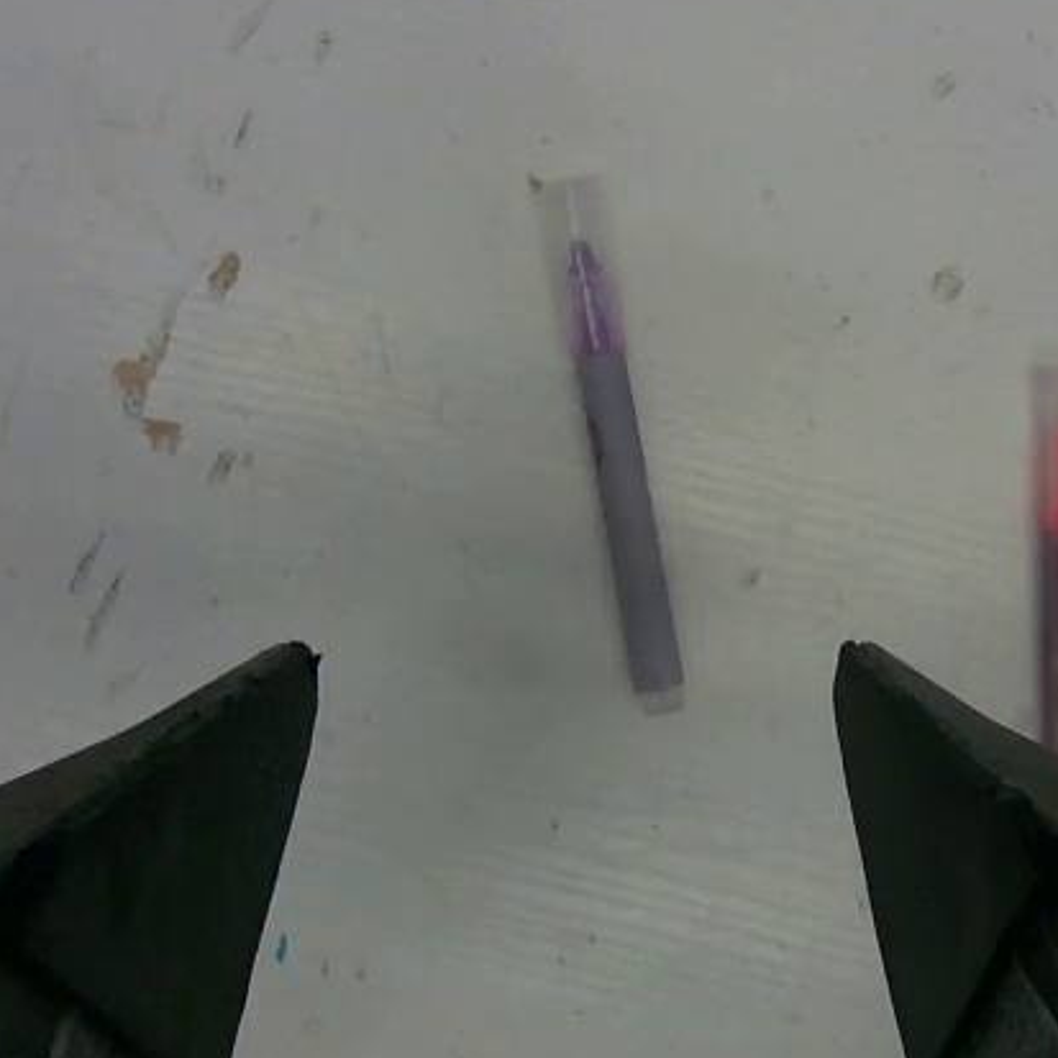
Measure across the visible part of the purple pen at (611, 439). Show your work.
True span ≈ 12.3 cm
Edges: (567, 180), (659, 710)
Span in pixels = √((659 - 567)² + (710 - 180)²) = 538 px
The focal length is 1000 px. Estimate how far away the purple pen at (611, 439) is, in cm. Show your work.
Depth = focal length × true span / span in pixels = 1000 × 12.3 / 538 = 22.9 cm
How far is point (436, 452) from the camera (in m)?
0.225
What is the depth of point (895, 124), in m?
0.233
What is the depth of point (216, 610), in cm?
22.2
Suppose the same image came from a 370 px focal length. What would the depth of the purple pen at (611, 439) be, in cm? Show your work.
Depth = focal length × true span / span in pixels = 370 × 12.3 / 538 = 8.5 cm
